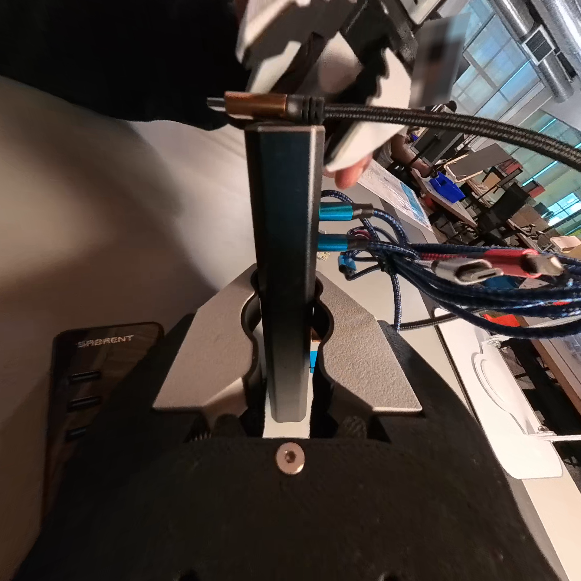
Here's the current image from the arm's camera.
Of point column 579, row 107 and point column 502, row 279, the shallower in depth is point column 502, row 279.
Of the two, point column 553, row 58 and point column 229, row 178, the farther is point column 553, row 58.
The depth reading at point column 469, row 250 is 9 centimeters.
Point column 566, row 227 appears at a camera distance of 463 centimeters.
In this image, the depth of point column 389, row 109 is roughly 8 centimeters.
